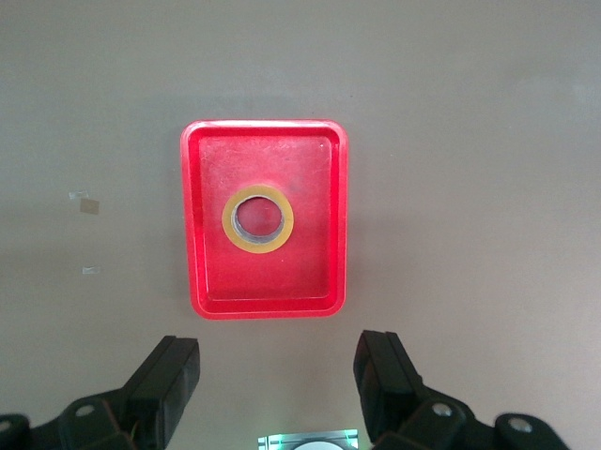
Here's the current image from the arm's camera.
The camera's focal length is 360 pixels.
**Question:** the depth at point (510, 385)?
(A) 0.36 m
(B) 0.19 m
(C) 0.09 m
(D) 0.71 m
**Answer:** (D) 0.71 m

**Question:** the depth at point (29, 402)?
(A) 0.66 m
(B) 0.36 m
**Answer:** (A) 0.66 m

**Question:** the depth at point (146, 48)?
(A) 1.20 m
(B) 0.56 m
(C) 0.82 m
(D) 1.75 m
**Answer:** (B) 0.56 m

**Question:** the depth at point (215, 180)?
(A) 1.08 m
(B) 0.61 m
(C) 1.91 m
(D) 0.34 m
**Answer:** (B) 0.61 m

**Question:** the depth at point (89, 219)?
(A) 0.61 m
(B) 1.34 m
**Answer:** (A) 0.61 m

